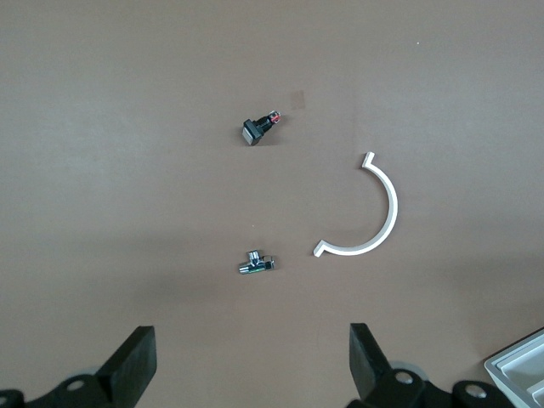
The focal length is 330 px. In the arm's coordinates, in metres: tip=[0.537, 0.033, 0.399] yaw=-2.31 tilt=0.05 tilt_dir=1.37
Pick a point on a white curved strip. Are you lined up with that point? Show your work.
White curved strip: pixel (324, 246)
Where the gripper would land: (279, 217)
Error right in the picture ~ 0.076 m
Error up in the picture ~ -0.047 m
Picture right, in the arm's axes = (cos(yaw), sin(yaw)) = (cos(-2.31), sin(-2.31)) = (-0.674, -0.739)
Picture up, in the arm's axes = (-sin(yaw), cos(yaw)) = (0.739, -0.674)
Move = error right * picture right + error up * picture up = 0.076 * (-0.674, -0.739) + (-0.047) * (0.739, -0.674) = (-0.086, -0.024) m
New position = tip + move = (0.537, 0.033) + (-0.086, -0.024) = (0.451, 0.009) m
Length of the move = sqrt((-0.086)**2 + (-0.024)**2) = 0.089 m
Lined up (within 0.02 m)? 0.089 >= 0.02, so no
